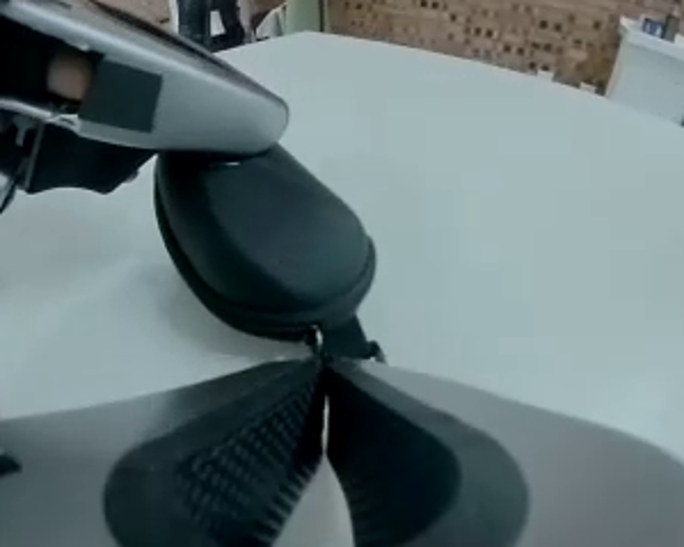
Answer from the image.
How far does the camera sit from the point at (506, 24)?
145.2 cm

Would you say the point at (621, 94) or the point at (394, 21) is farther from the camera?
the point at (394, 21)

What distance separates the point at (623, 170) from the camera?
24.4 cm

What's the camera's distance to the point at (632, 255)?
18.0 cm

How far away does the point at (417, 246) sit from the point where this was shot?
19.1 cm

